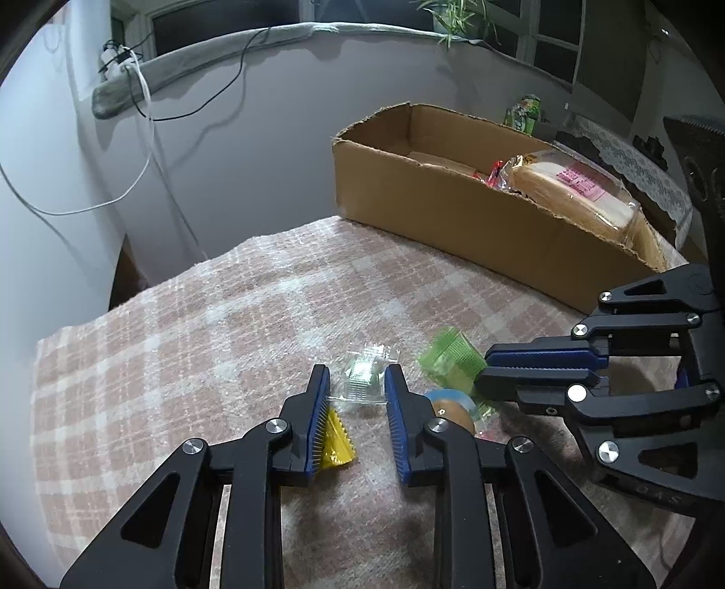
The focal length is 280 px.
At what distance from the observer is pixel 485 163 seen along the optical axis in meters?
0.254

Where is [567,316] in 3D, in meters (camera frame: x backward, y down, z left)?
(-0.151, 0.010, -0.143)

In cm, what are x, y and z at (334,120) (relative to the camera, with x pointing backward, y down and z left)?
(-49.7, -38.0, 5.0)

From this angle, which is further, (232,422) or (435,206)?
(435,206)

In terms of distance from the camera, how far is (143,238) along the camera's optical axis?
1.516 ft

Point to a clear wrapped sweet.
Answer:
(365, 376)

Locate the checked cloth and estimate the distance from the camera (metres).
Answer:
[181, 345], 0.135 metres

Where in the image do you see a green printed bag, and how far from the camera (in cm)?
[524, 113], 60.6 cm

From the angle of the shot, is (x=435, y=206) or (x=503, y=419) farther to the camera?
(x=435, y=206)

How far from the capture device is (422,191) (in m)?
0.151

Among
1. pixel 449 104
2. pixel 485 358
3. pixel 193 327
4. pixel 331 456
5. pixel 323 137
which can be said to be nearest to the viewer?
pixel 331 456

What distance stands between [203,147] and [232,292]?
1.449 ft

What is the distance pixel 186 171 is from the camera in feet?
1.396

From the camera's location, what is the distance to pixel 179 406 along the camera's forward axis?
11.3cm

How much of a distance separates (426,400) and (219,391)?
0.097 metres

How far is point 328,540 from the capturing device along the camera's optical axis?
0.082 metres

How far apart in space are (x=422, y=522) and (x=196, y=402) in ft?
0.391

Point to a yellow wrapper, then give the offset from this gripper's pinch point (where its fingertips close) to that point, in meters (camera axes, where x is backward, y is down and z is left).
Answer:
[338, 442], offset (0.027, 0.023, 0.008)

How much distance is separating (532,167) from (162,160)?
574 mm

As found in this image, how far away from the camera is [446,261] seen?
17.9 cm

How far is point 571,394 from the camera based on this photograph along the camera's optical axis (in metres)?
0.075
